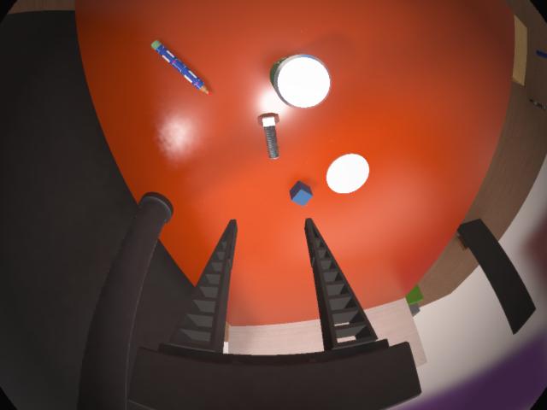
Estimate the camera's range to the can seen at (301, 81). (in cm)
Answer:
19.2 cm
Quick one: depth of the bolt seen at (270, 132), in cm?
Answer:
32.9 cm
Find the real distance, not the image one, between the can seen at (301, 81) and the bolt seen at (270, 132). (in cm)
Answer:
14.1 cm
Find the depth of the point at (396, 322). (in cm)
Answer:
91.6 cm
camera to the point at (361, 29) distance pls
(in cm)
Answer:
22.8 cm
